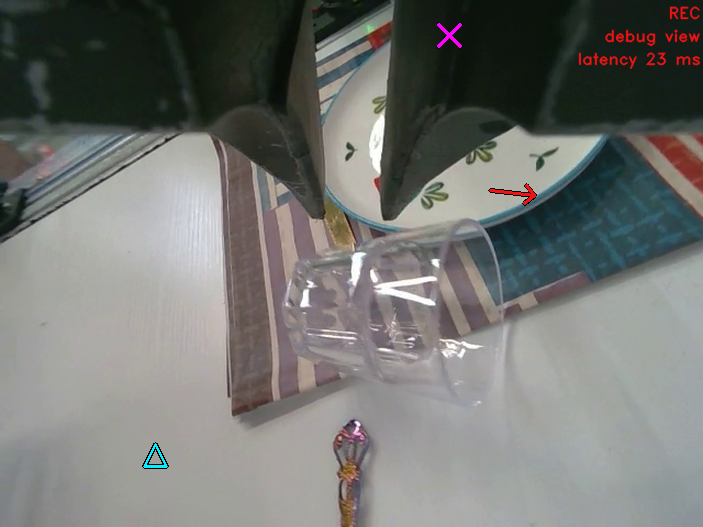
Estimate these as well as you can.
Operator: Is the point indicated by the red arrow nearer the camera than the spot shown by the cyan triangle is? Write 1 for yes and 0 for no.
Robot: 1
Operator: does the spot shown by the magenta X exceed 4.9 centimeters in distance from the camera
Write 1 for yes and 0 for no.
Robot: 1
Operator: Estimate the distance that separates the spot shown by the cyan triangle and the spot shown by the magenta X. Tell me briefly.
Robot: That's roughly 31 centimeters.
